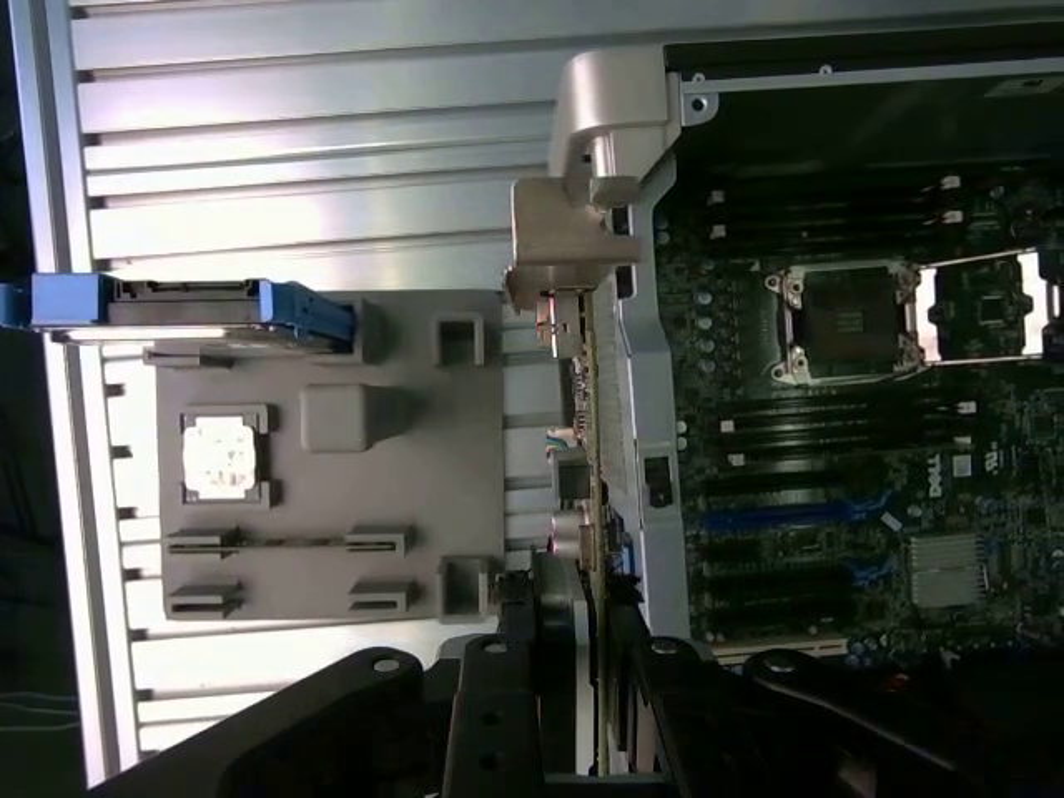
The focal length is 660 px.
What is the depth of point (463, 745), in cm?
7.9
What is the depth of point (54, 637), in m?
1.25
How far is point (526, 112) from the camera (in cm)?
41.5
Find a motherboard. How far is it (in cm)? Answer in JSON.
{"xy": [858, 323], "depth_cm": 40.1}
